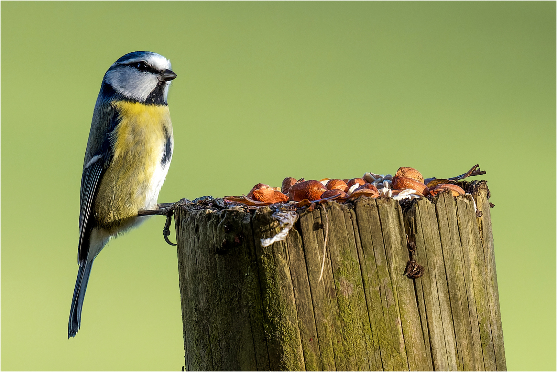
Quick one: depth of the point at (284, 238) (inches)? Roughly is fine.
around 7 in

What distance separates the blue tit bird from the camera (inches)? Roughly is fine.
around 10 in

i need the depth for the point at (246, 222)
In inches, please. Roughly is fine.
around 7 in

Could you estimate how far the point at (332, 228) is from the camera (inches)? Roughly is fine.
around 7 in

